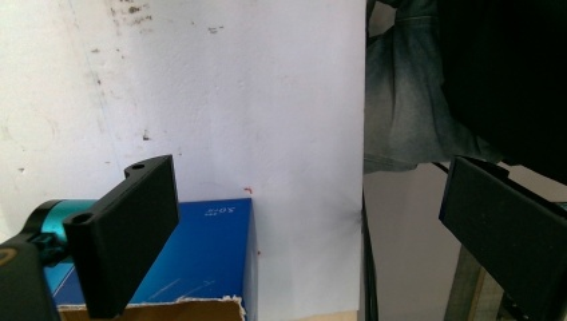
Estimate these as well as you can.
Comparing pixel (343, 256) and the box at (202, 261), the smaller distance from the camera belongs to the box at (202, 261).
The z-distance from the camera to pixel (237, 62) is 32 centimetres.
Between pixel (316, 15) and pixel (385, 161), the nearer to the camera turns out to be pixel (316, 15).
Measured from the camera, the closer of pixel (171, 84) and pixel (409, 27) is pixel (171, 84).
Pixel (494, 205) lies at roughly 8 centimetres from the camera.
